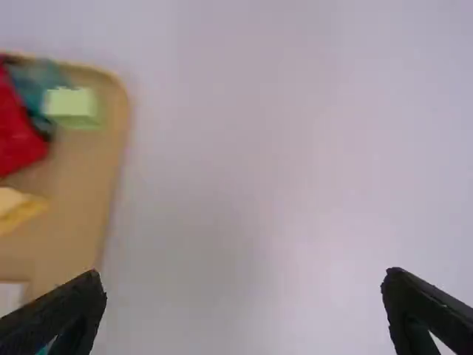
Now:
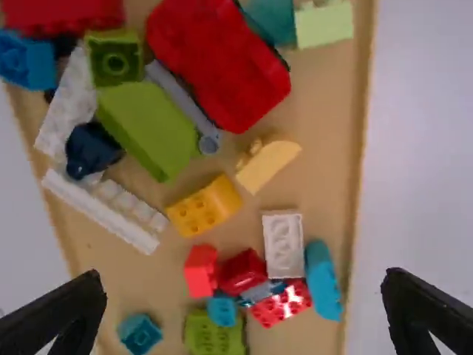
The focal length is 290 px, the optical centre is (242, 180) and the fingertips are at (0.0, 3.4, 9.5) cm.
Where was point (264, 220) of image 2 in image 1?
out of view
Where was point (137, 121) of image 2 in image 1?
out of view
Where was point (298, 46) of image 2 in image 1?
[49, 115]
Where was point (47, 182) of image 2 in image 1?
out of view
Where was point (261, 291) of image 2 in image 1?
out of view
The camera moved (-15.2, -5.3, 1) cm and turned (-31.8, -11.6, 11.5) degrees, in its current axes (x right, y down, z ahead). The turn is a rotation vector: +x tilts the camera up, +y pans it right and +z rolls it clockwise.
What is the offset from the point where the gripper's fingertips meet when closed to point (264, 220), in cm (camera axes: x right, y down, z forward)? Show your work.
Match in image 1: out of view, so can't triangulate
Depth ≈ 23.8 cm
Right of the camera = (x - centre x) × depth / focal length = (264 - 242) × 23.8 / 290 = 1.8 cm
Down from the camera = (y - centre y) × depth / focal length = (220 - 180) × 23.8 / 290 = 3.3 cm
Offset = (right, down, depth) - fingertips = (1.8, 3.3, 23.8) - (0.0, 3.4, 9.5) = (1.8, -0.1, 14.3) cm
Between the fingers? no
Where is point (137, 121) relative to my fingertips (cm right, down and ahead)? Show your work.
Match in image 1: out of view, so can't triangulate
Depth ≈ 16.4 cm
Right of the camera = (x - centre x) × depth / focal length = (137 - 242) × 16.4 / 290 = -5.9 cm
Down from the camera = (y - centre y) × depth / focal length = (121 - 180) × 16.4 / 290 = -3.3 cm
Offset = (right, down, depth) - fingertips = (-5.9, -3.3, 16.4) - (0.0, 3.4, 9.5) = (-5.9, -6.7, 6.9) cm
Between the fingers? no
